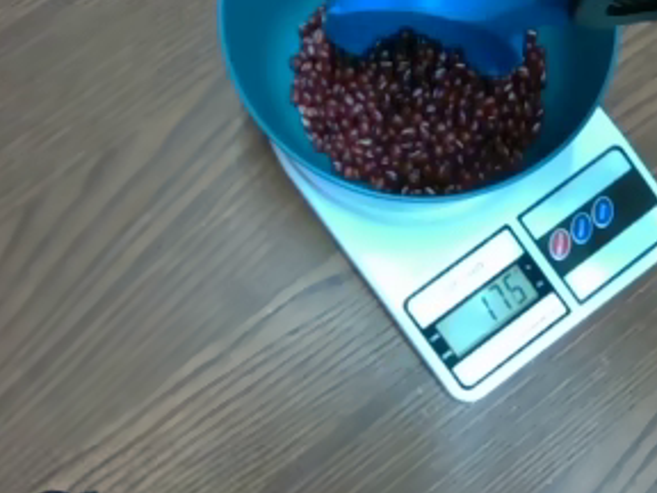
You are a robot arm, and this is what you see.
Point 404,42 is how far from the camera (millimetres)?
351
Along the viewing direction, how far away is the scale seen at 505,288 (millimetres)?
365
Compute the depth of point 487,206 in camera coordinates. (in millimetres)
369
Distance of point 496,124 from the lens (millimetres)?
341
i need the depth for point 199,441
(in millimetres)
383
